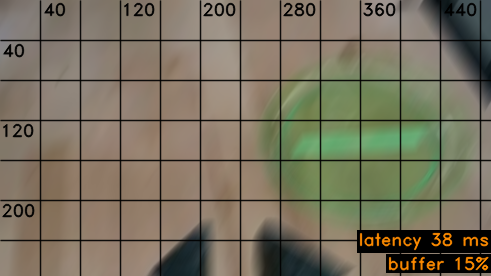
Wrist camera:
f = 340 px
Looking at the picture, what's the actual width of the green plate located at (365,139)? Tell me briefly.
161 millimeters or so.
